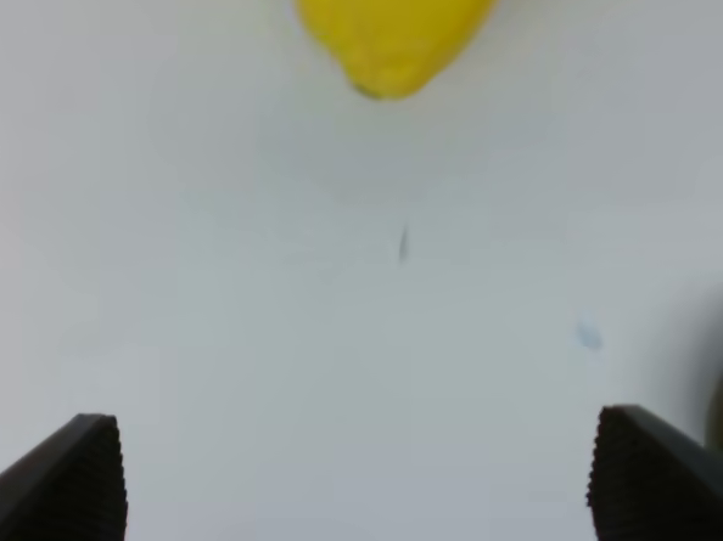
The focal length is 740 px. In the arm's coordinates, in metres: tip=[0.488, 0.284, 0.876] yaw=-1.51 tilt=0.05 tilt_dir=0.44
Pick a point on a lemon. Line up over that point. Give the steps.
Lemon: at (394, 17)
Spot straight below the gripper: (355, 192)
Gap right in the picture ≈ 0.011 m
Gap up in the picture ≈ 0.061 m
Picture right, in the arm's axes = (cos(yaw), sin(yaw)) = (cos(-1.51), sin(-1.51)) = (0.061, -0.998)
Picture up, in the arm's axes = (-sin(yaw), cos(yaw)) = (0.998, 0.061)
Move = gap right · picture right + gap up · picture up = 0.011 · (0.061, -0.998) + 0.061 · (0.998, 0.061) = (0.062, -0.007) m
Goal = tip + move = (0.488, 0.284) + (0.062, -0.007) = (0.550, 0.277) m
Length of the move = √(0.062² + (-0.007)²) = 0.062 m
Lined up already (within 0.02 m)? 0.062 ≥ 0.02, so no
